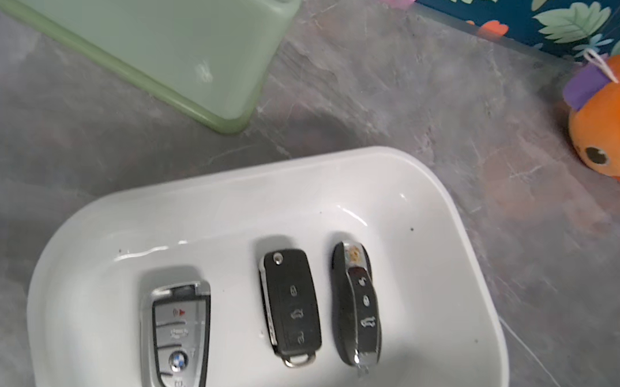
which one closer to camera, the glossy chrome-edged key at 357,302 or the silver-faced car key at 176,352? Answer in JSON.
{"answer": "silver-faced car key"}
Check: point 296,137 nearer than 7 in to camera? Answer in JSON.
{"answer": false}
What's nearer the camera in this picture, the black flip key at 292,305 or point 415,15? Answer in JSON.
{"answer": "black flip key at 292,305"}
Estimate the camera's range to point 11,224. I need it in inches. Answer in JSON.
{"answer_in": 7.4}
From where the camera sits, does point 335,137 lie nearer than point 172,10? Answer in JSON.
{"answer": false}
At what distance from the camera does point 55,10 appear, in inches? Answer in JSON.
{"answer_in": 8.8}
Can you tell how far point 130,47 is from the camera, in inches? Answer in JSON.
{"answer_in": 9.2}
